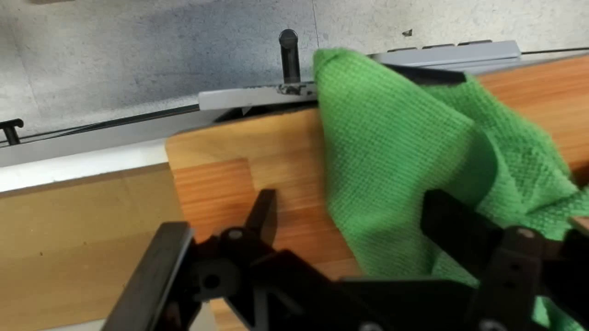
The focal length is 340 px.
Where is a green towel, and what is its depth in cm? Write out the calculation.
Position in the image: (406, 129)
Endpoints: (326, 160), (570, 180)
Span in pixels = sqrt((570 - 326)^2 + (180 - 160)^2) = 245 px
Physical span ≈ 10.3 cm
Distance from the camera = focal length * physical span / span in pixels = 340 * 10.3 / 245 = 14.3 cm
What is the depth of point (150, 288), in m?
0.089
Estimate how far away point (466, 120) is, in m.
0.134
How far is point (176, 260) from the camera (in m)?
0.100
